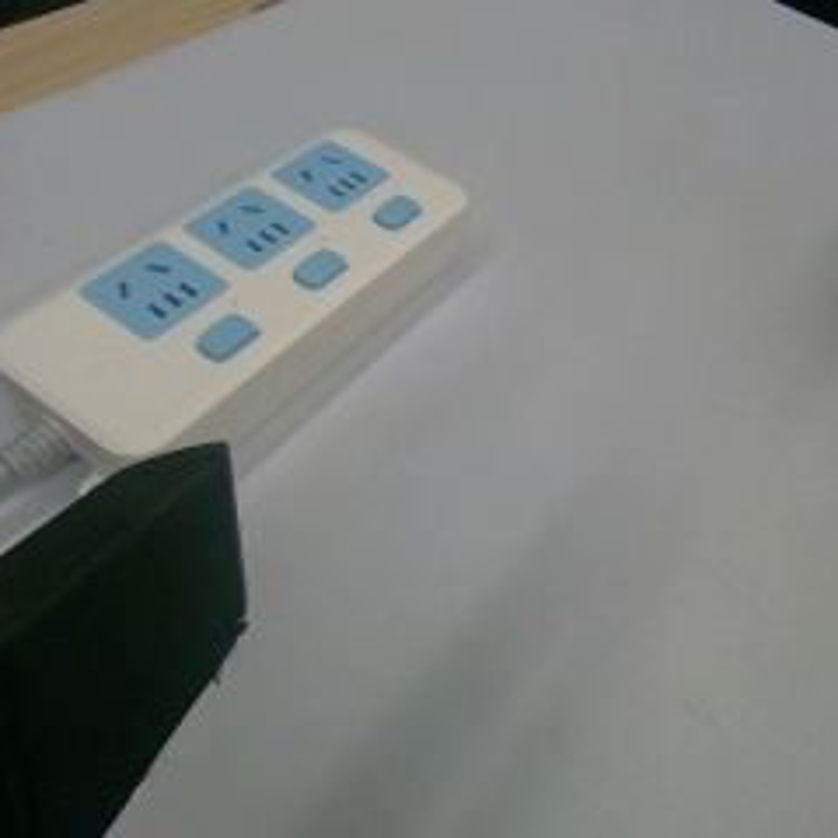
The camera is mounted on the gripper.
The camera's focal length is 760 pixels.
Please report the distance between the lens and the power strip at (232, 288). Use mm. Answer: It's roughly 252mm from the lens.
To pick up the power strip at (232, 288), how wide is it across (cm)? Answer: Something like 7.7cm.
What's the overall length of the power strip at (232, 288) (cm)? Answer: Looks like 16.6cm.
